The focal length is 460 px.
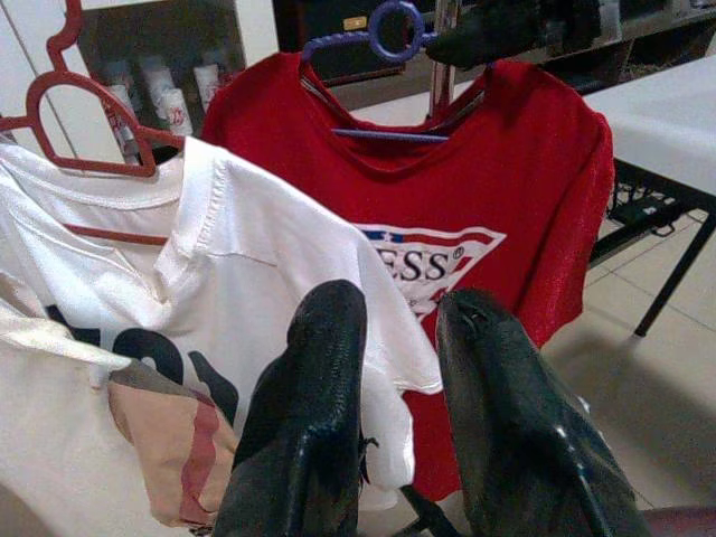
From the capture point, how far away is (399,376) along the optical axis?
35.1 centimetres

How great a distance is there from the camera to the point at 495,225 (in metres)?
0.432

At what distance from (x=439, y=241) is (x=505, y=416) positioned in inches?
15.65

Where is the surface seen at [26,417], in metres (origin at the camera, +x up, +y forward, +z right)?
(-0.099, 0.299, -0.222)

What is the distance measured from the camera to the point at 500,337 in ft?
0.241

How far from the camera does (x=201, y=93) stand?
884 mm

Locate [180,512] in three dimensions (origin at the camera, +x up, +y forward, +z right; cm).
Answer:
(-15.2, 28.1, -11.3)

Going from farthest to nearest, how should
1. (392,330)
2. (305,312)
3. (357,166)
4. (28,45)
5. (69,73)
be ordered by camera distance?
(28,45), (357,166), (392,330), (69,73), (305,312)

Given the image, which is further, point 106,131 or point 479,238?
point 106,131

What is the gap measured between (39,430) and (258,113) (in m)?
0.294

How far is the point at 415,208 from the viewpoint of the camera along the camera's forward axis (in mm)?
435

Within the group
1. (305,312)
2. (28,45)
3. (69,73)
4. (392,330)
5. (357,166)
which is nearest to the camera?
(305,312)

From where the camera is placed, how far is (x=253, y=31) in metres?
0.775

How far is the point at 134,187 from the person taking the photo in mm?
297

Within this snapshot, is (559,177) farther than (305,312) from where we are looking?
Yes

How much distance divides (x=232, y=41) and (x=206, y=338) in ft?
2.174

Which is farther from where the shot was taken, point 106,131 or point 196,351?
point 106,131

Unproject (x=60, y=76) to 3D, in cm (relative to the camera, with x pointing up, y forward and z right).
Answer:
(10.8, 25.5, -17.0)

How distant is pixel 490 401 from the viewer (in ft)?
0.215

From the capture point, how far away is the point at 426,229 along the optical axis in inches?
17.59

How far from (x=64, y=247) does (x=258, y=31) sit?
595 millimetres

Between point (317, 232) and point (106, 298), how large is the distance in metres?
0.192

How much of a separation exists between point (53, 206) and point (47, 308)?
0.095 meters
